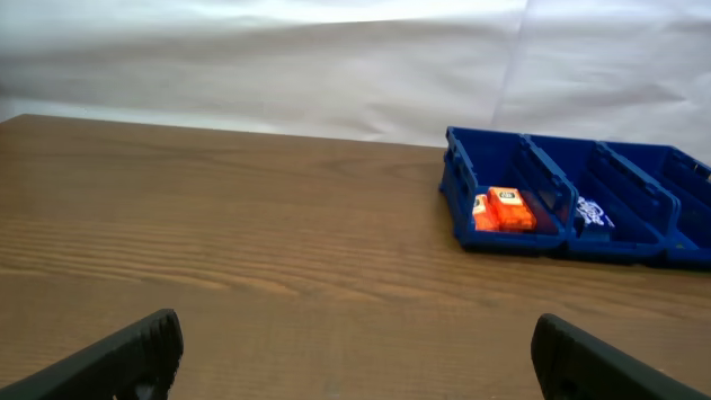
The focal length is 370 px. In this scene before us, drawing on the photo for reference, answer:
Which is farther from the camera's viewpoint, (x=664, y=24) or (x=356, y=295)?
(x=664, y=24)

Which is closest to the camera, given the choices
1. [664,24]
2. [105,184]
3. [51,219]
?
[51,219]

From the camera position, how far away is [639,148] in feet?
1.570

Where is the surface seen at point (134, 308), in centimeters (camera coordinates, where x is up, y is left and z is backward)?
(-9.0, 18.3, -29.7)

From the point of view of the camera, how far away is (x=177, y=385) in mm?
247

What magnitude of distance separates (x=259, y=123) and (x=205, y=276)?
1.133 feet

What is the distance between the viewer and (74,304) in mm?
295

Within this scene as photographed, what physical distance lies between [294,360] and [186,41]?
0.504m

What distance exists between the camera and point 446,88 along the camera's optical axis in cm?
57.0

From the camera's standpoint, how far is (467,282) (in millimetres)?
354

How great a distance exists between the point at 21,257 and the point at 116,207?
0.097m

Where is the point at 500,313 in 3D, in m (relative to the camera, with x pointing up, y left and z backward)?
(-0.101, -0.129, -0.324)

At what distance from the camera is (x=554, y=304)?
338 mm

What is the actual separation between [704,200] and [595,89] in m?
0.224

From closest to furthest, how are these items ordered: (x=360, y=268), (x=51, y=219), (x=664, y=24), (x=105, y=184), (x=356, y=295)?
1. (x=356, y=295)
2. (x=360, y=268)
3. (x=51, y=219)
4. (x=105, y=184)
5. (x=664, y=24)

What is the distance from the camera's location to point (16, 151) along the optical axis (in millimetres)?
503

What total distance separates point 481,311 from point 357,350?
0.120 meters

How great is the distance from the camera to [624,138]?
0.608 metres

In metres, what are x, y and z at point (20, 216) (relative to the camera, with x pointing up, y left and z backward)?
(-0.018, 0.361, -0.384)

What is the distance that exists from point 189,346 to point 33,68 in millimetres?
605

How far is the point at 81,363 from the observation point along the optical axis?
6.9 centimetres

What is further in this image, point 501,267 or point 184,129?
point 184,129

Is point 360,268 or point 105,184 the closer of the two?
point 360,268
